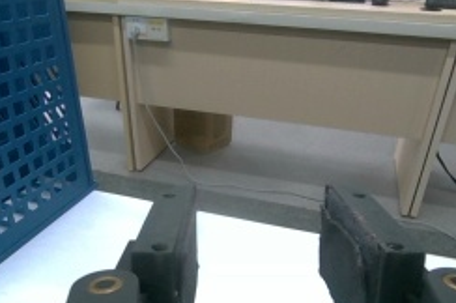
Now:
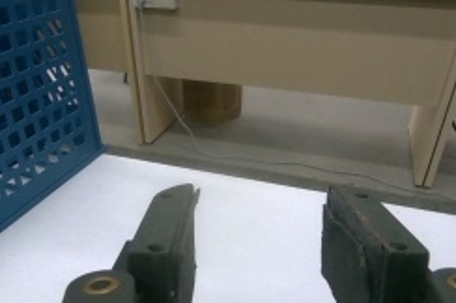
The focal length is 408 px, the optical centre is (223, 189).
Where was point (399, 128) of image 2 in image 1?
[385, 158]
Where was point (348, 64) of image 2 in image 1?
[335, 97]
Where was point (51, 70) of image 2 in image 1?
[47, 111]
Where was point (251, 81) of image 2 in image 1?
[242, 112]
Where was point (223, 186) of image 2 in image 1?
[210, 224]
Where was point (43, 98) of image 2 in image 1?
[39, 138]
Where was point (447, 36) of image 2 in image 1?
[429, 73]
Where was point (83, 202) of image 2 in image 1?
[74, 240]
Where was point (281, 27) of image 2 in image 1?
[270, 60]
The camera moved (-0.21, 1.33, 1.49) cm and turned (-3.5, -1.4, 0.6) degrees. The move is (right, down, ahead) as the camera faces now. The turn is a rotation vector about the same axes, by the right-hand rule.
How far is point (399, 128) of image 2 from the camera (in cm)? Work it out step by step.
In image 1: (385, 158)
Lens distortion: small
With the camera's turn undone = (385, 158) rotated by (3.5, 1.4, -0.6) degrees = (397, 131)
Shift in y = 131 - 128 = 3 px, too small to triangulate
Depth by eye ≈ 202.4 cm
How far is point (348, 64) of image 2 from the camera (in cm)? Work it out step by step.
In image 1: (335, 97)
Lens distortion: small
With the camera's turn undone = (335, 97) rotated by (3.5, 1.4, -0.6) degrees = (347, 68)
Shift in y = 68 - 64 = 4 px, too small to triangulate
Depth by eye ≈ 142.0 cm
